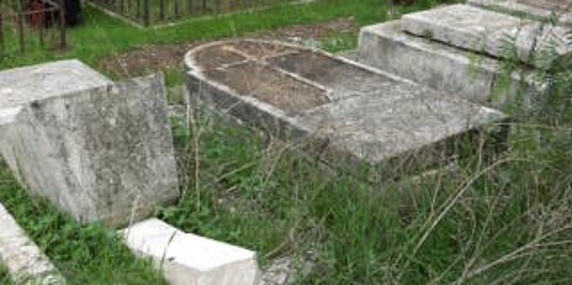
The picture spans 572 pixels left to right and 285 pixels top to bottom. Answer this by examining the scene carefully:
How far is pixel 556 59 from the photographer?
120 inches

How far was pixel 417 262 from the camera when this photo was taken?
3.22 m

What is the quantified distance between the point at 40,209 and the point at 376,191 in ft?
4.55

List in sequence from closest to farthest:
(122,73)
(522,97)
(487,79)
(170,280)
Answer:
(170,280) → (522,97) → (487,79) → (122,73)

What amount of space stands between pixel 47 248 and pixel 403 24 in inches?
122

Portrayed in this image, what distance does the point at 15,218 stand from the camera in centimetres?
349

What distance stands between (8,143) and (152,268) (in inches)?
45.9

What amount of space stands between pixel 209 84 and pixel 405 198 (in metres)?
1.46

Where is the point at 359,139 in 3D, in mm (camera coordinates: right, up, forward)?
(314, 13, 3815)

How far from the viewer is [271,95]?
14.4ft

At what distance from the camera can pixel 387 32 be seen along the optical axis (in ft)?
18.6

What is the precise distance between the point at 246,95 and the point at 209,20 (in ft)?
10.9

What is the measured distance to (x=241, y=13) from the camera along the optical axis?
7797mm

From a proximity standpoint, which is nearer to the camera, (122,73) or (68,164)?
(68,164)

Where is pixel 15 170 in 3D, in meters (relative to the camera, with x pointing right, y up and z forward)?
(-1.20, -0.13, 3.72)

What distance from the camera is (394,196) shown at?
11.4ft

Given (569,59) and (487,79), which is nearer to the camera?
(569,59)

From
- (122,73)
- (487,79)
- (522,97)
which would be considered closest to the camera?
(522,97)

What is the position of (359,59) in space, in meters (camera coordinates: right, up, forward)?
(0.48, 0.56, 5.85)

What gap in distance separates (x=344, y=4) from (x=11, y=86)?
4.66m

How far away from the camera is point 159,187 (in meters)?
3.49

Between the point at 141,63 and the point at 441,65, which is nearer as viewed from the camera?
the point at 441,65

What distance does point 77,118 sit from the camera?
3.29 meters
